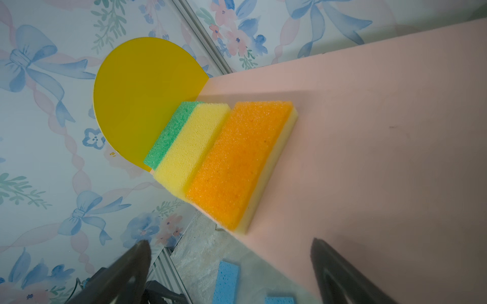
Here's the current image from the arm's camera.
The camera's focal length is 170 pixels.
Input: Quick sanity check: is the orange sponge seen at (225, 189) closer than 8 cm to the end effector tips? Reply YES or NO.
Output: YES
